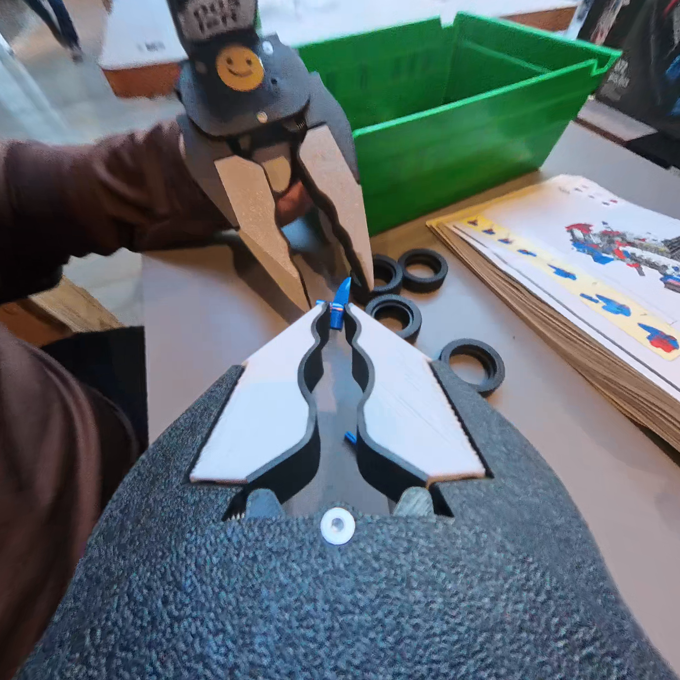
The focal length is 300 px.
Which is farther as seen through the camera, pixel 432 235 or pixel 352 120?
pixel 352 120

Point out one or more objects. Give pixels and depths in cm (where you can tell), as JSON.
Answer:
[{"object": "green bin", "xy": [464, 110], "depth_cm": 22.5}, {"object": "small blue Lego assembly", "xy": [338, 308]}, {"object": "open instruction booklet", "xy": [579, 281], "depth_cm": 21.8}]

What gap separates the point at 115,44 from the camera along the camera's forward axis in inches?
16.63

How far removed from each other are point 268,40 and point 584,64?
27.1cm

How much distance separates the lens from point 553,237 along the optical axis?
0.843 feet

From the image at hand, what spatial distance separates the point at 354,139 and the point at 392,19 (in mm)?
484

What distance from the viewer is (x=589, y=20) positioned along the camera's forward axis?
0.418 m

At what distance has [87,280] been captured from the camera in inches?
49.23

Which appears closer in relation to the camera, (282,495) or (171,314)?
(282,495)

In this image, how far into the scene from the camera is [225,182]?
0.554ft

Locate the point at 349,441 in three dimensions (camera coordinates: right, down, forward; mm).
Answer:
(6, 65, 190)

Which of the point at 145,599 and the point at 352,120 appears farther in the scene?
the point at 352,120

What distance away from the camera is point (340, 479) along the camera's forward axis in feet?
0.585

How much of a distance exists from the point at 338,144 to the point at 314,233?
5.03 inches

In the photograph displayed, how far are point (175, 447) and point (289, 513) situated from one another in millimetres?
125

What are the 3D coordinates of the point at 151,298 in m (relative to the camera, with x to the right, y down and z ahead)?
(-0.167, -0.037, 0.263)

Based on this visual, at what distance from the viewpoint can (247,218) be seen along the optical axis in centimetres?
17.0

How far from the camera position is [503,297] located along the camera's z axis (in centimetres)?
24.3
